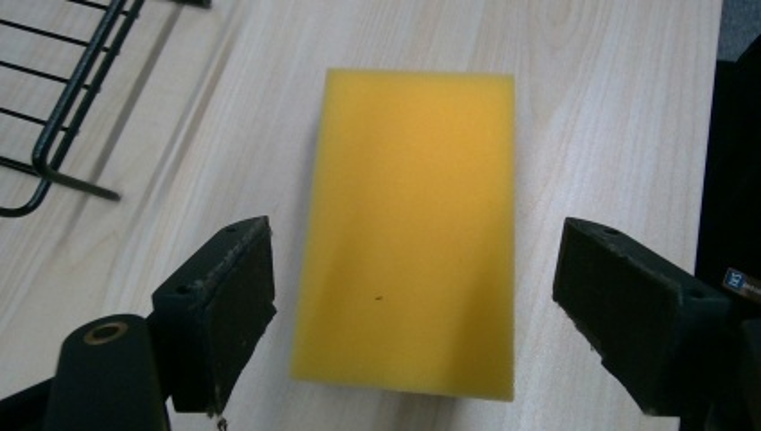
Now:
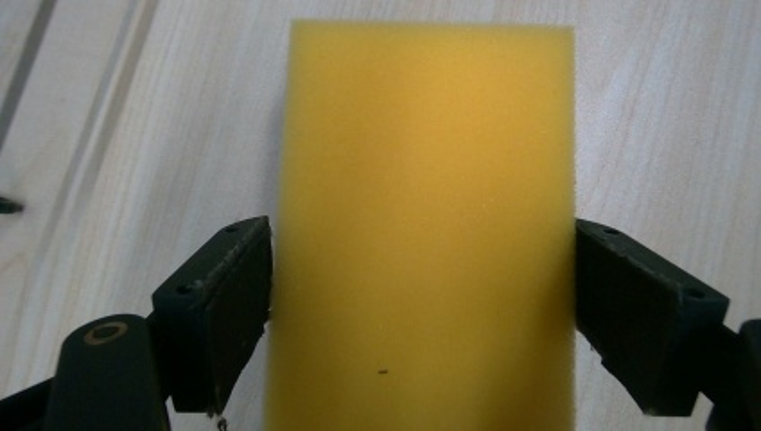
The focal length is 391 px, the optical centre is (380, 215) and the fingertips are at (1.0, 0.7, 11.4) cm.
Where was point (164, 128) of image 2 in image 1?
[225, 144]
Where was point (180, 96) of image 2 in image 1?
[239, 122]
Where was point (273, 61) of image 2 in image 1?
[307, 99]
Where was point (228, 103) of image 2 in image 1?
[273, 127]
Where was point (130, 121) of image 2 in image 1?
[201, 138]
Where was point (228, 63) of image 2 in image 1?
[275, 100]
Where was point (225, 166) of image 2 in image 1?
[268, 171]
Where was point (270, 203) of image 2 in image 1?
[301, 200]
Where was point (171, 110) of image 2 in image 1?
[231, 132]
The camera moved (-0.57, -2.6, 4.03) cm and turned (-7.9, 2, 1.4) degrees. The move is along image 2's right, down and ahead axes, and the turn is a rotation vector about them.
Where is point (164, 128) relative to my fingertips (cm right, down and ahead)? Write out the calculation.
In image 1: (225, 144)
Lens distortion: small
Corrected for the turn = (225, 144) rotated by (7.9, -2, -1.4) degrees = (201, 89)
Shift in y = 89 - 128 = -39 px
Pixels from centre = 89 - 215 = -126 px
Depth = (focal length * move down - pixels from centre * move ahead) / shift = (391 * (-2.6) - (-126) * 4.03) / (-39) = (-1016.6 - (-507.78)) / (-39) = -508.82 / (-39) = 13.0 cm
Right of the camera = (x - centre x) * depth / focal length = (164 - 380) * 13.0 / 391 = -7.2 cm
Down from the camera = (y - centre y) * depth / focal length = (128 - 215) * 13.0 / 391 = -2.9 cm
From the fingertips = (right, down, depth) - fingertips = (-7.2, -2.9, 13.0) - (1.0, 0.7, 11.4) = (-8.2, -3.6, 1.6) cm
If I closed now, would that point be between the fingertips? no
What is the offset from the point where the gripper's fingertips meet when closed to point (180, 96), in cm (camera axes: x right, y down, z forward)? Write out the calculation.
In image 1: (239, 122)
Lens distortion: small
Corrected for the turn = (239, 122) rotated by (7.9, -2, -1.4) degrees = (214, 65)
Shift in x = 214 - 180 = 34 px
Pixels from centre = 214 - 380 = -166 px
Depth = (focal length * move right - pixels from centre * move ahead) / shift = (391 * (-0.57) - (-166) * 4.03) / 34 = (-222.87 - (-668.98)) / 34 = 446.11 / 34 = 13.1 cm
Right of the camera: about -6.8 cm
Down from the camera: about -4.1 cm
From the fingertips = (right, down, depth) - fingertips = (-6.8, -4.1, 13.1) - (1.0, 0.7, 11.4) = (-7.8, -4.8, 1.7) cm
If I closed now, would that point be between the fingertips? no
